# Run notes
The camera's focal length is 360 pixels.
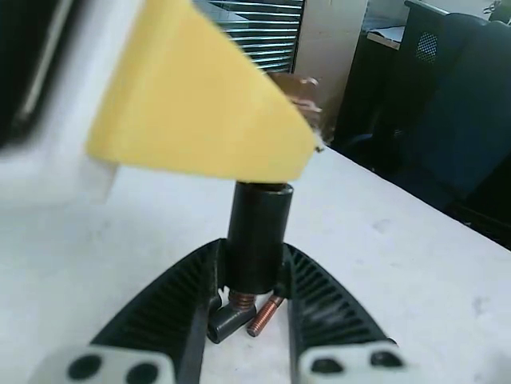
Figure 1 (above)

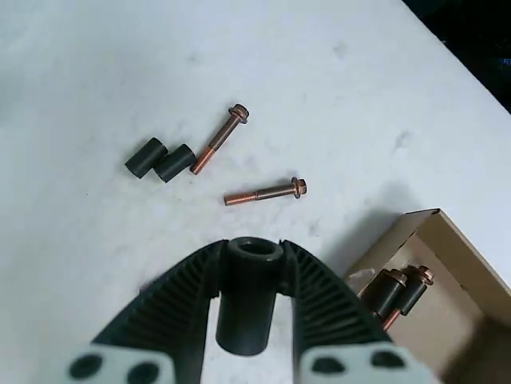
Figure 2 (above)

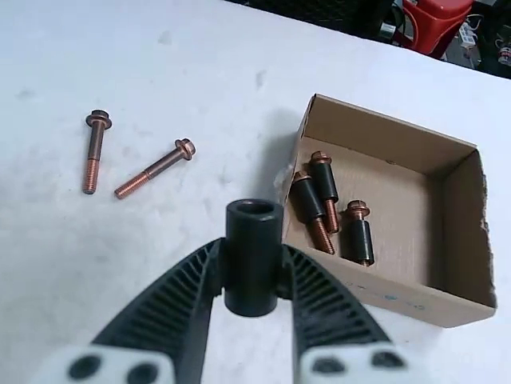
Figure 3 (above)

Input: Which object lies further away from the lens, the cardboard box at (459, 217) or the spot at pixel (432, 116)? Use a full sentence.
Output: Seen from the camera, of the cardboard box at (459, 217) and the spot at pixel (432, 116) the further one is the spot at pixel (432, 116).
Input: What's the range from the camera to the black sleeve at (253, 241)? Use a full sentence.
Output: In camera coordinates, the black sleeve at (253, 241) has a depth of 12.2 centimeters.
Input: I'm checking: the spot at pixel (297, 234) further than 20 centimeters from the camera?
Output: yes
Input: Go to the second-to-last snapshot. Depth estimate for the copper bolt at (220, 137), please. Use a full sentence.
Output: The depth of the copper bolt at (220, 137) is 31.2 centimeters.
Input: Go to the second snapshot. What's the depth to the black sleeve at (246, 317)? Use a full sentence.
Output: From the look of it, the black sleeve at (246, 317) is 12.1 centimeters from the camera.
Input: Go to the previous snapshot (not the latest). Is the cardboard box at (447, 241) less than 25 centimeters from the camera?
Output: no
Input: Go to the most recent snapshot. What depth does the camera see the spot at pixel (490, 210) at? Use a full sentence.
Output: Looking through the camera, the spot at pixel (490, 210) is about 34.8 centimeters away.
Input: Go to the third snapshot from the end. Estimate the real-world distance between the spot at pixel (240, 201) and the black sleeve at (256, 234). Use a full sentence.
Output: The distance from the spot at pixel (240, 201) to the black sleeve at (256, 234) is 1.1 centimeters.
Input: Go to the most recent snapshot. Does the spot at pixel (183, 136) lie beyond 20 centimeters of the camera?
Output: yes
